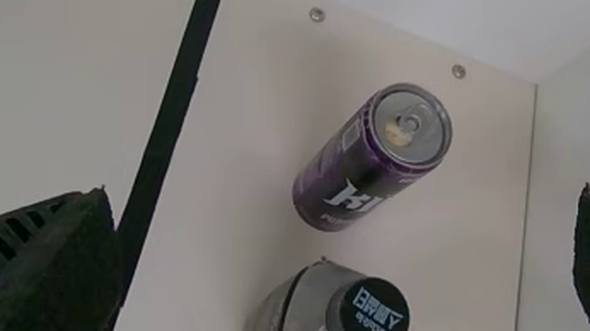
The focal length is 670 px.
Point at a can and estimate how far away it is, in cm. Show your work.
Position in the image: (360, 164)
Edges: (340, 129), (400, 189)
Size in the image = sqrt((400 - 340)^2 + (189 - 129)^2) = 85 px
Actual size: about 5.3 cm
Distance from the camera = focal length * actual size / size in the image = 670 * 5.3 / 85 = 41.8 cm
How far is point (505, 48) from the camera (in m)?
0.610
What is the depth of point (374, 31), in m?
0.595
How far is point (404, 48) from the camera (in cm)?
60.2
